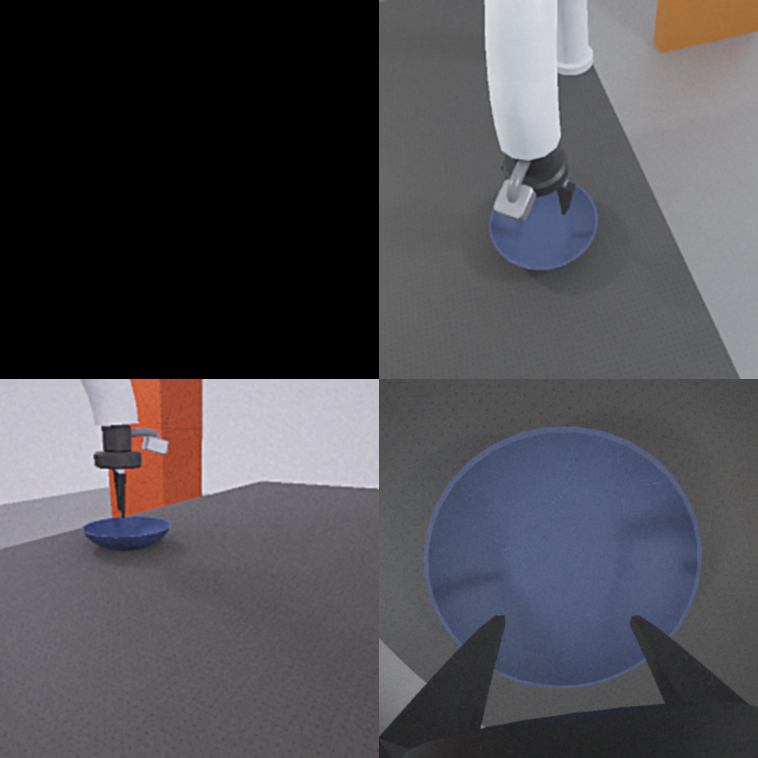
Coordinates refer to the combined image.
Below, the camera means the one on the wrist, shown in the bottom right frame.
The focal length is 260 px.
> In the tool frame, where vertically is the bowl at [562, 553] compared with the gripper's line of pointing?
16 millimeters up
